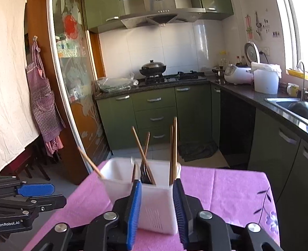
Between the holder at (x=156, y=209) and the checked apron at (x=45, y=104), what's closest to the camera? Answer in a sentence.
Weighing the holder at (x=156, y=209) against the checked apron at (x=45, y=104) for camera distance, the nearer is the holder.
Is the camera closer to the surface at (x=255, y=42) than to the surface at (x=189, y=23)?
Yes
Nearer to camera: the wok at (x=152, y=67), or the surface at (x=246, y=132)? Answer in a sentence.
Of the surface at (x=246, y=132) and the wok at (x=152, y=67), the one nearer the lens is the surface at (x=246, y=132).
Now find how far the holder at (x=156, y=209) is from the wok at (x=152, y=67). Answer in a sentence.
Measured point to point, the wok at (x=152, y=67) and the holder at (x=156, y=209) are 1.69 metres apart.
